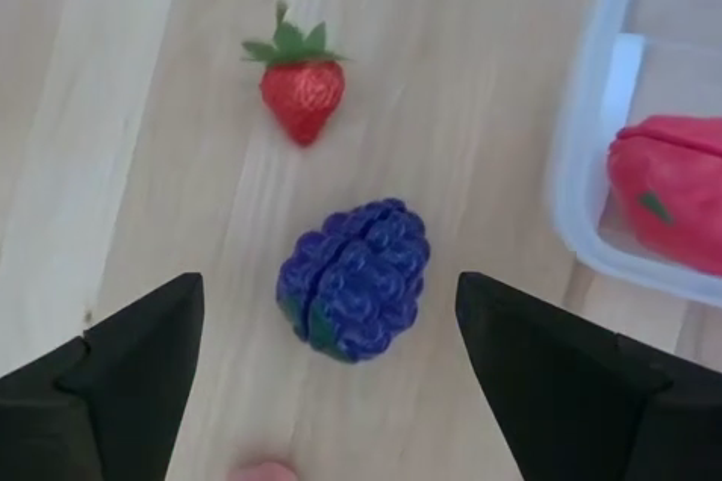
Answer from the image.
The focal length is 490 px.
### What's the minimum gripper opening that fits around the dark purple toy blackberry?
Approximately 57mm.

### If I'm looking through this camera, how far away is the toy strawberry?
Maybe 177mm.

